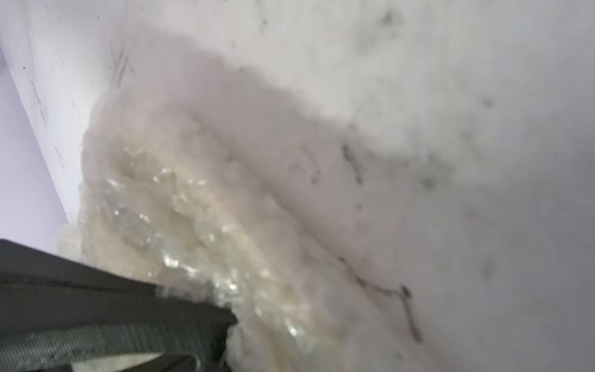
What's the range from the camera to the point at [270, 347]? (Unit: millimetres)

About 80 mm from the camera.

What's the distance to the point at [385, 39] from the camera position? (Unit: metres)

It's roughly 0.05 m from the lens.

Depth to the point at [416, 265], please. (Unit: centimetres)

7 cm.

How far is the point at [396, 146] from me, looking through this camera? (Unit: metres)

Approximately 0.06 m.

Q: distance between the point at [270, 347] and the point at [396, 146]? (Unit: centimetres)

Estimated: 5 cm.

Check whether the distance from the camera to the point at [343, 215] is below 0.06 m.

No

